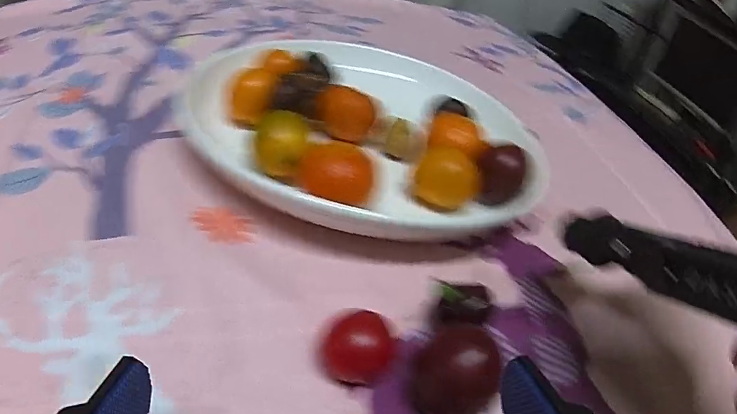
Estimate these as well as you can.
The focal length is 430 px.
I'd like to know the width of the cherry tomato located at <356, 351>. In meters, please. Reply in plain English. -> The cherry tomato located at <356, 351> measures 0.029 m across.
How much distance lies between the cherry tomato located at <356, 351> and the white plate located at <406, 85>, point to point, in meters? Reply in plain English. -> The distance separating the cherry tomato located at <356, 351> and the white plate located at <406, 85> is roughly 0.285 m.
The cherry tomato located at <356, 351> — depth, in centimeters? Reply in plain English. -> The z-distance from the camera to the cherry tomato located at <356, 351> is 16.1 cm.
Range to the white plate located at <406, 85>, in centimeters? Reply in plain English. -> From the viewpoint of this photo, the white plate located at <406, 85> is 36.9 cm away.
